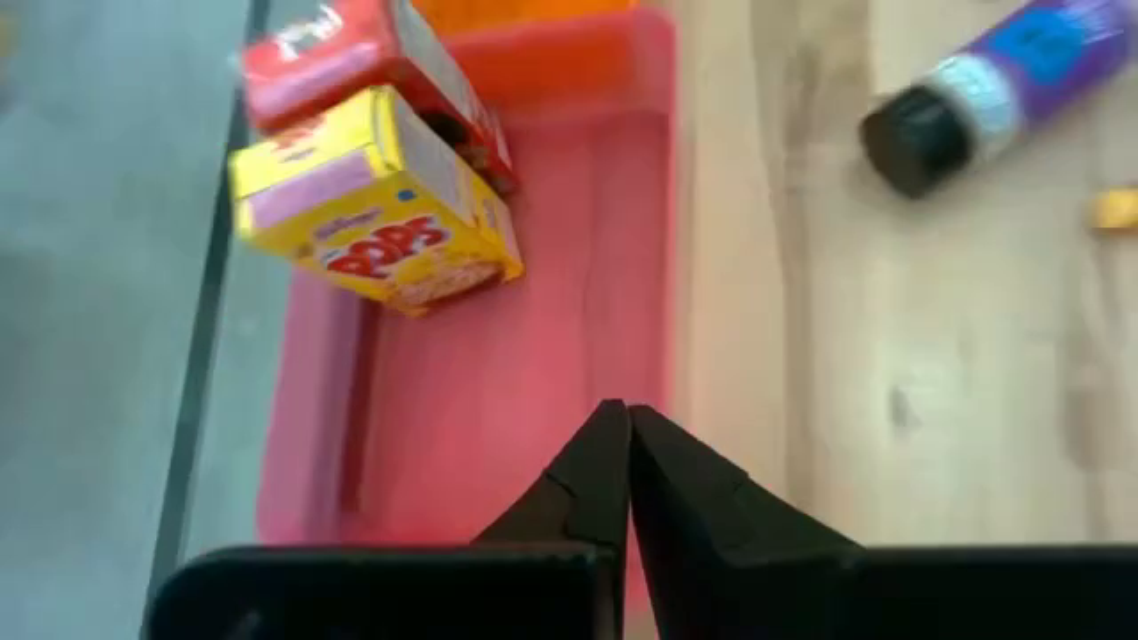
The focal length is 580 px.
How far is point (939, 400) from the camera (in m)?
0.254
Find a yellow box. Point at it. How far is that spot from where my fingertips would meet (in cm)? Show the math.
Where the fingertips would meet: pixel (627, 426), depth ≈ 11.0 cm
Yellow box: pixel (365, 203), depth ≈ 21.8 cm
Ahead = object depth − fingertip depth = 21.8 − 11.0 = 10.8 cm
Right of the fingertips ≈ -8.9 cm
Down from the fingertips ≈ -6.6 cm
Straight-line distance = √(ahead² + right² + down²) = √(10.8² + (-8.9)² + (-6.6)²) = 15.5 cm
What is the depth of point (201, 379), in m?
1.486
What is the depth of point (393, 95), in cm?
22.0
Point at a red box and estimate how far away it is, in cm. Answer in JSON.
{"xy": [365, 45], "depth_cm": 22.1}
